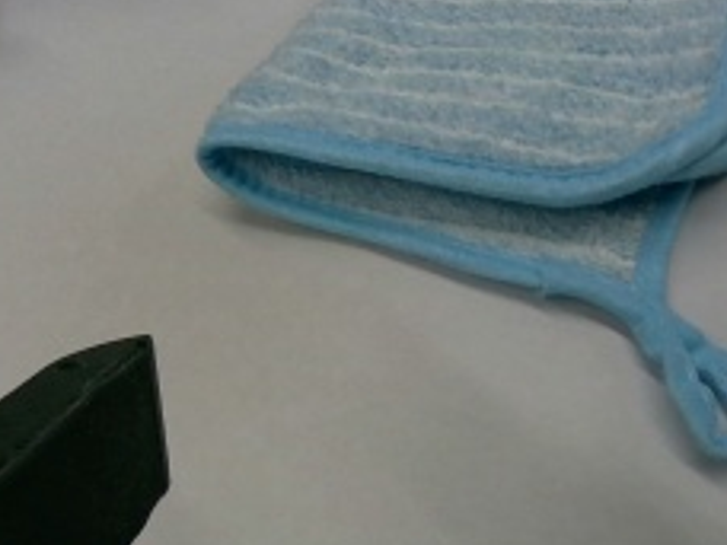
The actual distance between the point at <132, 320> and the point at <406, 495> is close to 9.8 centimeters.
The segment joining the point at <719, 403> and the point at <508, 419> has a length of 4.4 centimeters.
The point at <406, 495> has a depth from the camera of 14.5 centimeters.
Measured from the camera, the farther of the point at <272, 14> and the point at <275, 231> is the point at <272, 14>.
